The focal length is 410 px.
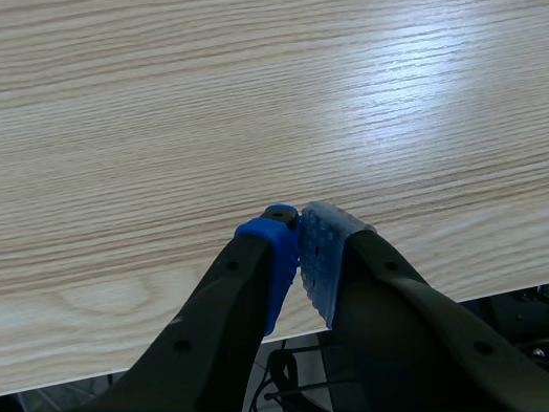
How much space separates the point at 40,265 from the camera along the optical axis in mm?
166

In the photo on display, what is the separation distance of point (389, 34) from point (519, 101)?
65 millimetres

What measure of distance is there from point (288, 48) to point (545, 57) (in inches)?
4.64

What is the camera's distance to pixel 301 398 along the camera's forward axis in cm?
38.7

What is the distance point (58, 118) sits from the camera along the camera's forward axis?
18.2cm

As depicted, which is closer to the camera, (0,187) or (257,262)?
(257,262)

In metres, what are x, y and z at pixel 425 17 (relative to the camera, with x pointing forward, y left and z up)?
(0.195, -0.072, 0.089)

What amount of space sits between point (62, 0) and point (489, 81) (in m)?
0.21

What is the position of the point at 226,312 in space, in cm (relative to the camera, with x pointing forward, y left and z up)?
(7.4, 0.9, -1.9)

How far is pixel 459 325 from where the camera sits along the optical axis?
0.232 ft

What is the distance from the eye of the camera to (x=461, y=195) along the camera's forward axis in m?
0.17

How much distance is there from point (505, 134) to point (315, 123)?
3.25 inches

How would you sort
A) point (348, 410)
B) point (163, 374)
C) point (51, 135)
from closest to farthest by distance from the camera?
point (163, 374) → point (51, 135) → point (348, 410)

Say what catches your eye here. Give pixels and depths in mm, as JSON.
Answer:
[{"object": "table", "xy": [191, 102], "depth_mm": 184}]

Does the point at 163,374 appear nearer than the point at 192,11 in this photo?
Yes

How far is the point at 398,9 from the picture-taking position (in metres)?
0.20

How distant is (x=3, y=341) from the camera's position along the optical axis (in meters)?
0.16

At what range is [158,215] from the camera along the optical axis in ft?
0.56
